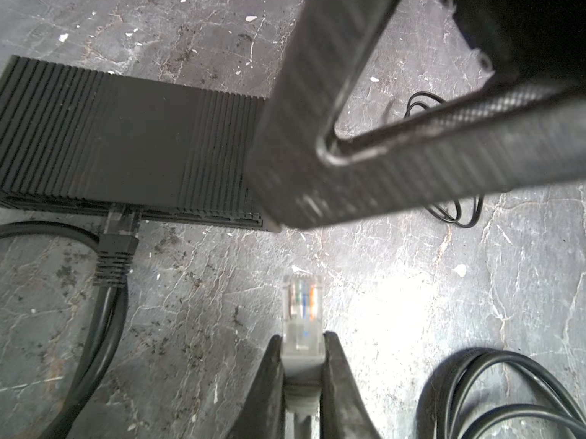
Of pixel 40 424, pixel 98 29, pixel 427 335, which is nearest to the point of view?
pixel 40 424

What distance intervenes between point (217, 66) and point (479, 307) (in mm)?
226

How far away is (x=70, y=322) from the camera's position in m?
0.127

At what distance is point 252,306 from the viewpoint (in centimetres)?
13.9

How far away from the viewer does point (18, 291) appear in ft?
0.420

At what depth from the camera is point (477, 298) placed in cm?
15.8

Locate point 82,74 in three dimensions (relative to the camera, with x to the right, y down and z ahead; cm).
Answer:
(-10.9, -7.0, 13.4)

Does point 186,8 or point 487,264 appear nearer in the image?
point 487,264

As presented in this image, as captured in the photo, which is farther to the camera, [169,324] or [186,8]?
[186,8]

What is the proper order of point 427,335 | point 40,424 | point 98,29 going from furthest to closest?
point 98,29
point 427,335
point 40,424

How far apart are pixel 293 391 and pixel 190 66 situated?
18.7 centimetres

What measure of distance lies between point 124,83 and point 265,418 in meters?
0.155

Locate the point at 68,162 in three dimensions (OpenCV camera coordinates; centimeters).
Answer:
(-10.2, -2.4, 12.1)

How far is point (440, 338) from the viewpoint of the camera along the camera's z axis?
0.148 meters

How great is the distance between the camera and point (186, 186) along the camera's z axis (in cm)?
12.5

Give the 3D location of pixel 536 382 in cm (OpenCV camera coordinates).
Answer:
(14.1, 8.8, 14.7)

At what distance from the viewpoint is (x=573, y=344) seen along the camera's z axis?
158 millimetres

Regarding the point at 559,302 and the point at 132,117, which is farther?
the point at 559,302

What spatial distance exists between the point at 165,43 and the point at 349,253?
0.595 feet

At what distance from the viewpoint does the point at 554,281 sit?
168 mm

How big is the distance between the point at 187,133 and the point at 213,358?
10.6 cm

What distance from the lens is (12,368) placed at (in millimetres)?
120

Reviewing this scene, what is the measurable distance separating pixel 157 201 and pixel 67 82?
3.00 inches
